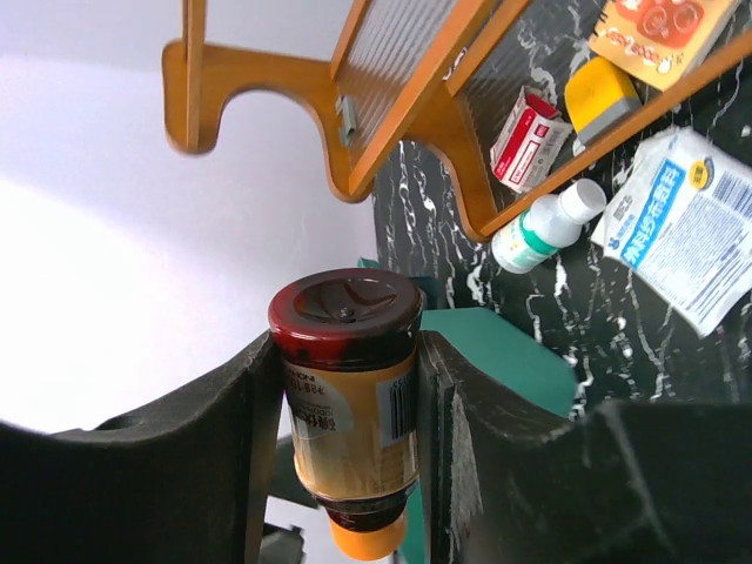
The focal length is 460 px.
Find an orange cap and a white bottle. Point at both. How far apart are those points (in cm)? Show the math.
Orange cap: at (374, 545), depth ≈ 14.5 cm
White bottle: at (546, 228), depth ≈ 35.8 cm
Offset in the image plane ≈ 18.4 cm
Depth offset = 35.8 − 14.5 = 21.3 cm
Straight-line distance = √(offset in the image plane² + depth offset²) = √(18.4² + 21.3²) = 28.1 cm
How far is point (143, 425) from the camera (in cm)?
7.0
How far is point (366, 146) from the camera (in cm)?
38.7
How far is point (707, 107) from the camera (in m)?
0.28
